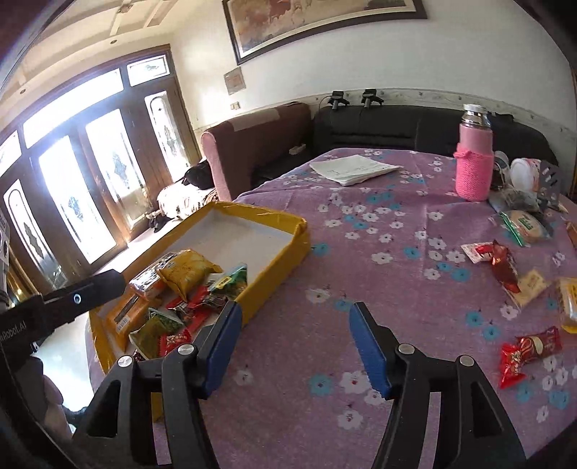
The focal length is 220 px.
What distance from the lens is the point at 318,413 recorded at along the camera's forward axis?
144 mm

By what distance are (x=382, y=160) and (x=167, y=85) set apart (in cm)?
341.2

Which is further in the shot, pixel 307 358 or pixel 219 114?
pixel 219 114

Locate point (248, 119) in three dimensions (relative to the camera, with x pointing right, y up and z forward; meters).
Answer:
(-0.310, 0.865, 1.298)

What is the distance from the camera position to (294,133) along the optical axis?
1.612 metres

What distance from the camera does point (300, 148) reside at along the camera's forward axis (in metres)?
1.590

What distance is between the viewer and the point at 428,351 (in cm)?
16.2

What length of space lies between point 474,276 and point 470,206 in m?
0.170

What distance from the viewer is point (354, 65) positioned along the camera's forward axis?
1.222m

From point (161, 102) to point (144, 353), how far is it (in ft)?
11.406

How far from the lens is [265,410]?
152 millimetres

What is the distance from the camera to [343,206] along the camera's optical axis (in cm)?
38.3

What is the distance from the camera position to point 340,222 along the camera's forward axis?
13.88 inches

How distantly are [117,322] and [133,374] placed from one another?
0.880 feet

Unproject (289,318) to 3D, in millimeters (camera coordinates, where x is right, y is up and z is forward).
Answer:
(-6, -75, 229)

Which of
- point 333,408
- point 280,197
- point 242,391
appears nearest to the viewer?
point 333,408

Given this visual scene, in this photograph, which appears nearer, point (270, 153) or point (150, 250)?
point (150, 250)
